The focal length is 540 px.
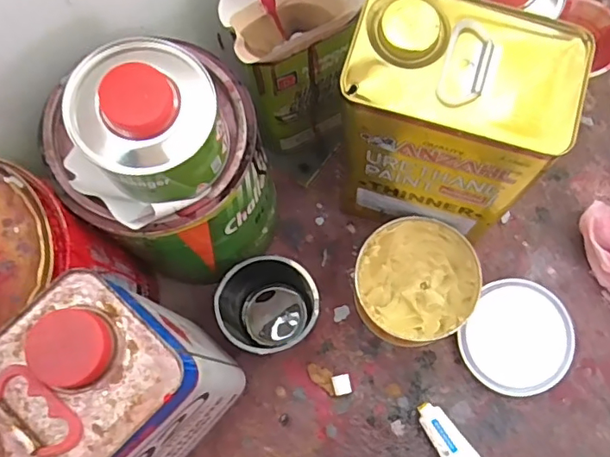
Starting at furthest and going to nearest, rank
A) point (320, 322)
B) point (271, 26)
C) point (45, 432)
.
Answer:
point (320, 322)
point (271, 26)
point (45, 432)

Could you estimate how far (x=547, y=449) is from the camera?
523 millimetres

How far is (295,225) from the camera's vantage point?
2.030ft

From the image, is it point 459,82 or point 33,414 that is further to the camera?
point 459,82

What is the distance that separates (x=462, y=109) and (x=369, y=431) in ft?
1.12

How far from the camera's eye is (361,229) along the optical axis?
60.9 cm

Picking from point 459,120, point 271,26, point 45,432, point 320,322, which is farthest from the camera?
point 320,322

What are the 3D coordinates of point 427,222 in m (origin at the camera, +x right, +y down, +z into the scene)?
(0.124, -0.006, 0.537)

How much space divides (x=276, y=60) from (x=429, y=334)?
0.29 m

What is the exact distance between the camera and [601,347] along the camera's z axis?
551 mm

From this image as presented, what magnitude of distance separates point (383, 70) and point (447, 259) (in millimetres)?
236

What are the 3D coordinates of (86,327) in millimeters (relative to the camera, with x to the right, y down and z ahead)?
(-128, 59, 328)

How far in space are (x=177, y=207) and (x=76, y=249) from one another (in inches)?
3.15

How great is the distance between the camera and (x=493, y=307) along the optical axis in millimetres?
572

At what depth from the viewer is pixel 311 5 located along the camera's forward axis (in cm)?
51.0

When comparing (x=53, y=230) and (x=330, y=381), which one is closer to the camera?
(x=53, y=230)

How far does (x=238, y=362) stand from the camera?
1.866 feet

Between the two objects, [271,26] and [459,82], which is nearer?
[459,82]

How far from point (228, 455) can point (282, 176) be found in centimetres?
31.5

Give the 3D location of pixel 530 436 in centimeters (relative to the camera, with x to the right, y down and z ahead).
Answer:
(23.6, 21.8, 52.8)

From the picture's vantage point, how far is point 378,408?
0.55 meters

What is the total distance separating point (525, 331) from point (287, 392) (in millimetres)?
266

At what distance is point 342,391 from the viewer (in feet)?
1.80
